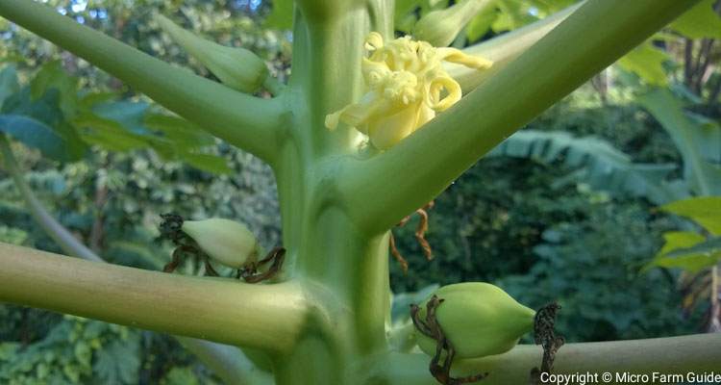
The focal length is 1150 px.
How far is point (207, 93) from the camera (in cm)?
44.5
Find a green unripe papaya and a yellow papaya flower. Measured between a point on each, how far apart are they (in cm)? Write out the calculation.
Green unripe papaya: pixel (477, 320), depth ≈ 38.5 cm
Yellow papaya flower: pixel (402, 88), depth ≈ 42.4 cm
Difference across the image ≈ 8.4 cm
Depth difference = 42.4 - 38.5 = 3.9 cm
Distance = √(difference across the image² + depth difference²) = √(8.4² + 3.9²) = 9.3 cm
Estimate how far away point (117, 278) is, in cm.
35.6
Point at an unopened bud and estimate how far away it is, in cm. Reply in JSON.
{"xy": [220, 58], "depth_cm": 46.5}
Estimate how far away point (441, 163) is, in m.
0.362
